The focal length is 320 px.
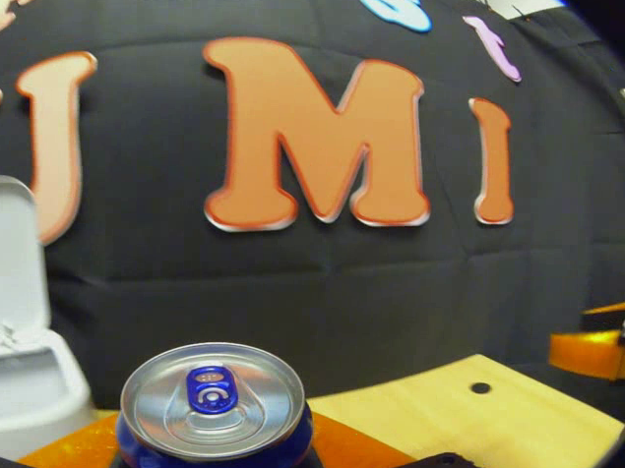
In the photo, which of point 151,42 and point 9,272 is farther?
point 151,42

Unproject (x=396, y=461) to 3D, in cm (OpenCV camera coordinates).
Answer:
(3.7, 8.3, 7.8)

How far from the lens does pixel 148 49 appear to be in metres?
0.35

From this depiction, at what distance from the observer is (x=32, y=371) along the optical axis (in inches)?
9.06

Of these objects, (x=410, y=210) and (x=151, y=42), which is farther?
(x=410, y=210)

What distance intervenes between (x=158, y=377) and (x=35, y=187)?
0.42m

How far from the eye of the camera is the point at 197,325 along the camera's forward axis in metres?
0.43

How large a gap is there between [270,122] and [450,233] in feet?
1.41

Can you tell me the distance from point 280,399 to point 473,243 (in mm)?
657

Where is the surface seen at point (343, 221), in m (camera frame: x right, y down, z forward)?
(0.050, -0.022, 0.492)

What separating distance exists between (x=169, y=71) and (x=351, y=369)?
0.67 metres

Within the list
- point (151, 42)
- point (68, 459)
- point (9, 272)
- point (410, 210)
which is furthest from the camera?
point (410, 210)

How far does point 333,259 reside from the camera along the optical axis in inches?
19.62

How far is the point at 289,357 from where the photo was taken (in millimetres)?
514

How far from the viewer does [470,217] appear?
0.62 metres

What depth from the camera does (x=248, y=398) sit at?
87 mm

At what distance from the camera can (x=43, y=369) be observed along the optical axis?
0.24 metres

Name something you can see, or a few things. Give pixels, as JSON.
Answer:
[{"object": "wooden desktop", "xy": [471, 429]}]
